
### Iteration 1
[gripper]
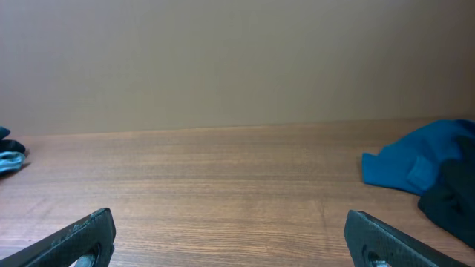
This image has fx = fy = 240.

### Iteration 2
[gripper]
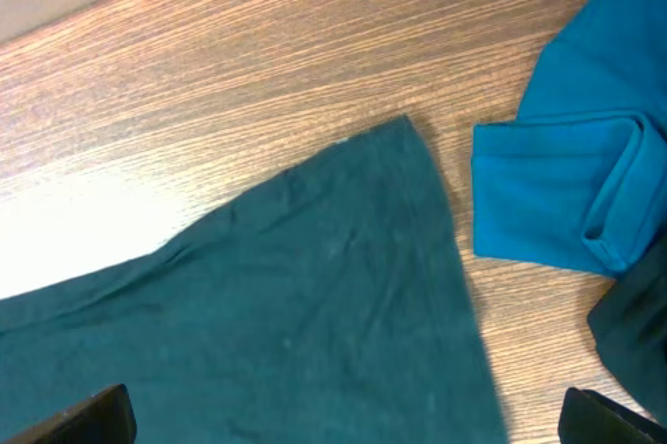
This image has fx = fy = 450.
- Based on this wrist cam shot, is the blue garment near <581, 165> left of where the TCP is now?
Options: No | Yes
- No
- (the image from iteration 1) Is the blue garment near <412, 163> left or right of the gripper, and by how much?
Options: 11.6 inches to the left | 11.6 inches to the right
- 11.6 inches to the right
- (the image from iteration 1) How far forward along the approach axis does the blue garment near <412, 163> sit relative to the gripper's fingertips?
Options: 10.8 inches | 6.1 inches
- 10.8 inches
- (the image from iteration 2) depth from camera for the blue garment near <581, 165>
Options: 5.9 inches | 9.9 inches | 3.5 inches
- 9.9 inches
